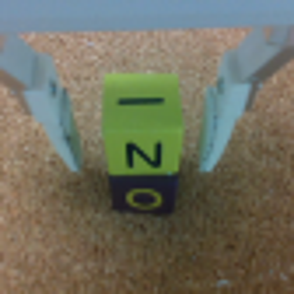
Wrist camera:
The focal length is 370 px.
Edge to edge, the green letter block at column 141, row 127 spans 0.032 m.
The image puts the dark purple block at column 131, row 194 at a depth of 0.191 m.
